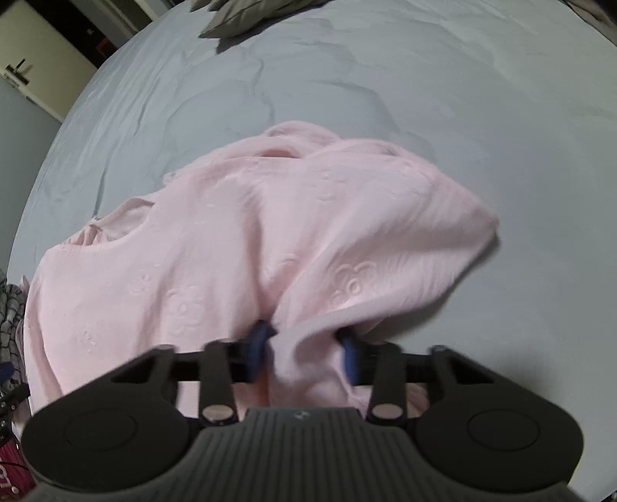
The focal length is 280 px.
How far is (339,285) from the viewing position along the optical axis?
12.5 centimetres

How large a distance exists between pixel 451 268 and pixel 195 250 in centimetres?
13.5

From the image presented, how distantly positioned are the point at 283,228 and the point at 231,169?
0.197 feet

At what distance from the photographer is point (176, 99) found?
0.36 m

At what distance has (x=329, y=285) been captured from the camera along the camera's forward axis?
12.4cm

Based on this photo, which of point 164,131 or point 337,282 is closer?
point 337,282

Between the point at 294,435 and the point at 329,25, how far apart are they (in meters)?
0.45

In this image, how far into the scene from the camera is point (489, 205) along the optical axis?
0.533ft

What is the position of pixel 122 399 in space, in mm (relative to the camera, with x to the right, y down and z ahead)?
(-44, 33, 54)

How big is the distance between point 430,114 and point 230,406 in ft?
0.79

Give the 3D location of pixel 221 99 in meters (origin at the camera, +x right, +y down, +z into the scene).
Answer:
(-0.103, -0.202, 0.311)

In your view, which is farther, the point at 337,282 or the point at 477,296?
the point at 477,296

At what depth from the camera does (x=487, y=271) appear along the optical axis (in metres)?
0.15

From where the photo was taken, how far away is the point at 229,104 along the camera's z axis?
300 millimetres

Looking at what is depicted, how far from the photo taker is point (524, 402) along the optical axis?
5.0 cm

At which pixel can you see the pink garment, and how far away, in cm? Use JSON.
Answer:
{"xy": [240, 240], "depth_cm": 14.0}

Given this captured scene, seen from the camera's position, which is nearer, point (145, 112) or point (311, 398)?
point (311, 398)

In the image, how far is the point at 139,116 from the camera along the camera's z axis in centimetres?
38.1
